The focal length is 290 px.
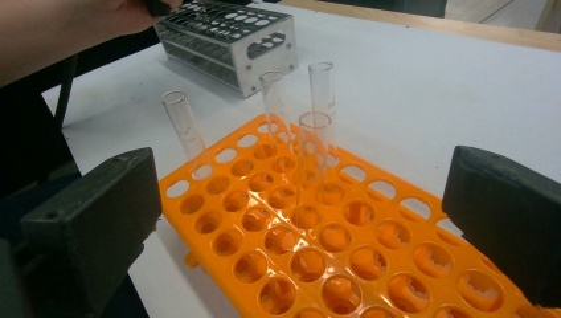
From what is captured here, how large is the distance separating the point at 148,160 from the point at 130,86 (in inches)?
17.97

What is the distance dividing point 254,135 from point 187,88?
23.8 cm

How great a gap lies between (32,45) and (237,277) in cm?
33.8

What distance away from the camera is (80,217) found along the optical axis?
0.181ft

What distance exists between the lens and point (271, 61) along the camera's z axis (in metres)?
0.38

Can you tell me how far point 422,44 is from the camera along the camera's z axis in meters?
0.41

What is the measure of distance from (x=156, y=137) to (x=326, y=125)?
0.28m

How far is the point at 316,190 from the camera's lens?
17.9cm

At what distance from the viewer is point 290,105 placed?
0.35 meters

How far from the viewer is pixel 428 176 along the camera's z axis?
9.47 inches

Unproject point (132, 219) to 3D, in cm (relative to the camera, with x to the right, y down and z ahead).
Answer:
(-3.7, 1.5, 7.2)

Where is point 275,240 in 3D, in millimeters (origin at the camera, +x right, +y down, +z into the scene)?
(-3, 49, 173)

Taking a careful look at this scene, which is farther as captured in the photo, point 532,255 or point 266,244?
point 266,244

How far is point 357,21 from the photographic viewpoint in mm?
510

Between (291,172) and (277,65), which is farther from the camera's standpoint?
(277,65)

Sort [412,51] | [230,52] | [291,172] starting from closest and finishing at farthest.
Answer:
[291,172]
[230,52]
[412,51]

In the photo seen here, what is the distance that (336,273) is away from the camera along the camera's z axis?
0.484 ft

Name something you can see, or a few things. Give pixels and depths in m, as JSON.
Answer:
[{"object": "orange plastic tube rack", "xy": [344, 256], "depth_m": 0.153}]
